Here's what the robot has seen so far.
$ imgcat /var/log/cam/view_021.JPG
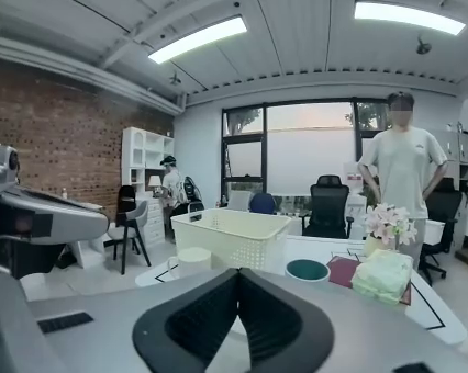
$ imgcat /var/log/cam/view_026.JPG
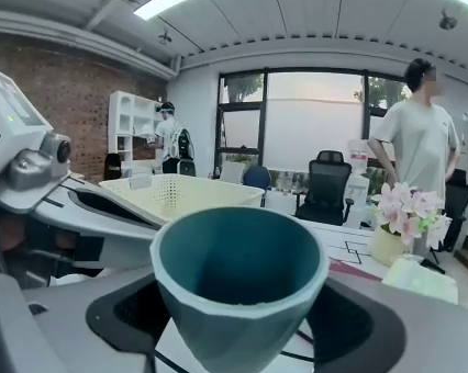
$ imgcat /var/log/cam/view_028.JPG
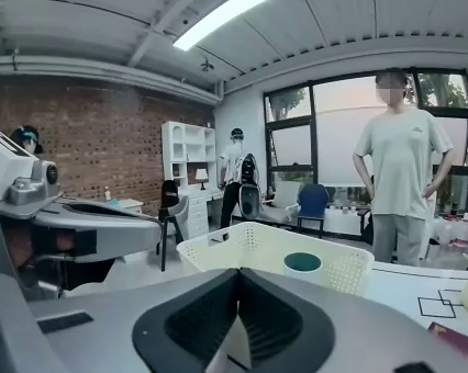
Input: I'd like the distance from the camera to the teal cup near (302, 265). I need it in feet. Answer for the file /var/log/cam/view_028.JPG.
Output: 1.1 feet.
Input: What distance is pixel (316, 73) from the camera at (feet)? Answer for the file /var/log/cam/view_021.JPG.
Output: Estimated at 7.5 feet.
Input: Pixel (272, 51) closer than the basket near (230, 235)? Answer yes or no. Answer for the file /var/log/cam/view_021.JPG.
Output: No
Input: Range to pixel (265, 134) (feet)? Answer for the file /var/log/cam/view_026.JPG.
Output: That's 9.2 feet.
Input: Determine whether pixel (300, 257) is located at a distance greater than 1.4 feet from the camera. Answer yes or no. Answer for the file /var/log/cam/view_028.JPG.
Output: No
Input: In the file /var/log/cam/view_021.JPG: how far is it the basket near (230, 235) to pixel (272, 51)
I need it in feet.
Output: I get 8.5 feet.
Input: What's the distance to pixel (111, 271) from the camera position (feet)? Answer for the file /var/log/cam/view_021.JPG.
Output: Close to 5.3 feet.
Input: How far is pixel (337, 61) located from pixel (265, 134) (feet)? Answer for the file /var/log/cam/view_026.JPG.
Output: That's roughly 5.6 feet.
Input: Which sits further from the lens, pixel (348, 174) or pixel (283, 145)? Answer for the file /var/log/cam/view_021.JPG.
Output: It would be pixel (283, 145).
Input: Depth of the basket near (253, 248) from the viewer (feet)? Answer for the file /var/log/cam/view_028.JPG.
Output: I'd estimate 1.6 feet.
